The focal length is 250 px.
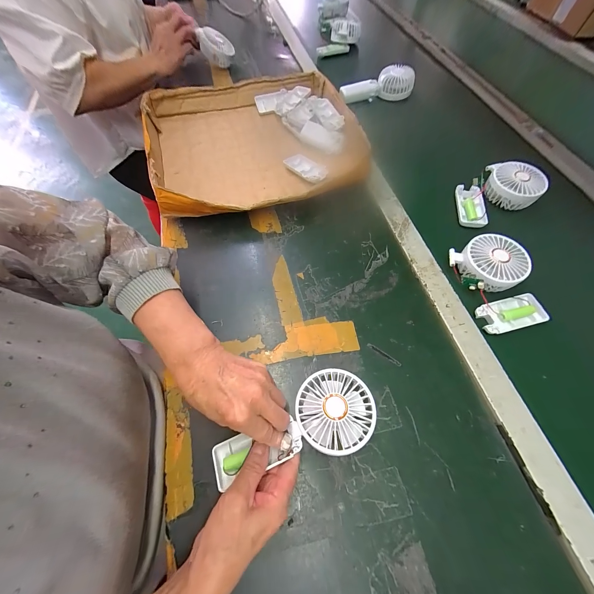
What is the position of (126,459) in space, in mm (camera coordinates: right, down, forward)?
(-157, 150, 230)

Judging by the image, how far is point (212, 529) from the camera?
8.35 inches

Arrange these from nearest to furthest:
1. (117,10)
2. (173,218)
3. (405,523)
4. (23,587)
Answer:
(23,587) < (405,523) < (173,218) < (117,10)

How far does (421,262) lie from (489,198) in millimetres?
211

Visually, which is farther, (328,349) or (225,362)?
(328,349)

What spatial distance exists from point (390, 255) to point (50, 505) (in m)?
0.462

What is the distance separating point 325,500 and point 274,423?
11.7cm

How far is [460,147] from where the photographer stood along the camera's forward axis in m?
0.913

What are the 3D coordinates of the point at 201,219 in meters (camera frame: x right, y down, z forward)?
(-0.174, -0.141, 0.456)

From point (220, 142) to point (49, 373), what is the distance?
527mm

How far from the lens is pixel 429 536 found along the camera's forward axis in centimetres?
26.5

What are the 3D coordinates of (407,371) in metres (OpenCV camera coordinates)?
(0.150, 0.102, 0.339)

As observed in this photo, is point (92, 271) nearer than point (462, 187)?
Yes

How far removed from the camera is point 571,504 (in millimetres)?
268

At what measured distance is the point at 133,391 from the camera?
0.261m

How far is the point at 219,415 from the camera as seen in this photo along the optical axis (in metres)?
0.227

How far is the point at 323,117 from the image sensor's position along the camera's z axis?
20.77 inches

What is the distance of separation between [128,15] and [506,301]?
96.5cm

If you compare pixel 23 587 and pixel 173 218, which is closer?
pixel 23 587

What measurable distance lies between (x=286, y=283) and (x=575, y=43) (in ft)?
3.812

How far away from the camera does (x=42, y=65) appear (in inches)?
18.07

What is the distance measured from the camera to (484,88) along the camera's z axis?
2.340 ft

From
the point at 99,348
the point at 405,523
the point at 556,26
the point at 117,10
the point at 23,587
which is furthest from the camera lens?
the point at 556,26
